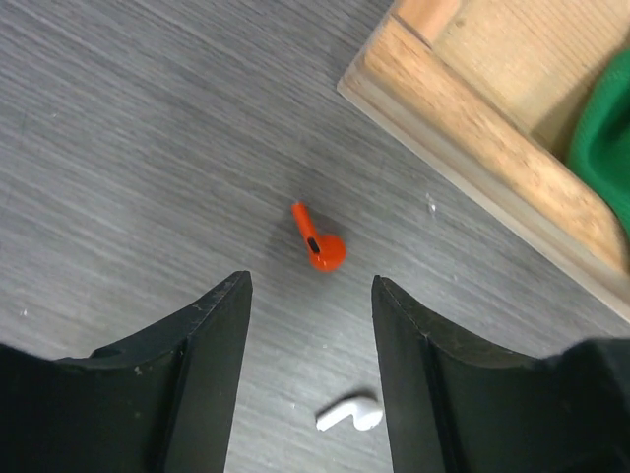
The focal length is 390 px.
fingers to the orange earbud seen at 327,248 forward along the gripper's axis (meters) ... 0.02
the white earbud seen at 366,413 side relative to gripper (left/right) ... right
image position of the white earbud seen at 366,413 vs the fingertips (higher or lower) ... lower
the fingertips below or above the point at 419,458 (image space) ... above
